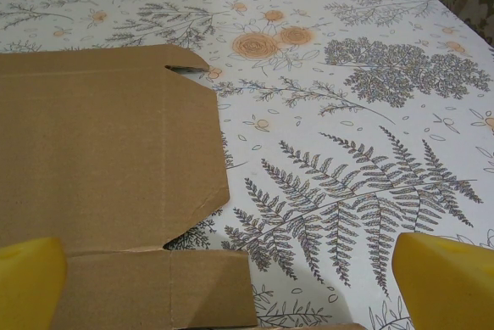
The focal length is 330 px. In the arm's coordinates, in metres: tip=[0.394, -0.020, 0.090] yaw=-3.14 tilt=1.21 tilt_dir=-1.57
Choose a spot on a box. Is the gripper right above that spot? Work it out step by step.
Box: pixel (79, 143)
Spot straight below the gripper: (228, 319)
Gap right in the picture ≈ -0.092 m
Gap up in the picture ≈ 0.097 m
Picture right, in the arm's axes = (cos(yaw), sin(yaw)) = (cos(-3.14), sin(-3.14)) = (-1.000, -0.002)
Picture up, in the arm's axes = (-sin(yaw), cos(yaw)) = (0.002, -1.000)
Move = gap right × picture right + gap up × picture up = -0.092 × (-1.000, -0.002) + 0.097 × (0.002, -1.000) = (0.092, -0.097) m
Target = tip + move = (0.394, -0.020) + (0.092, -0.097) = (0.486, -0.117) m
Length of the move = √(0.092² + (-0.097)²) = 0.134 m
Lined up (within 0.02 m)? 0.134 ≥ 0.02, so no
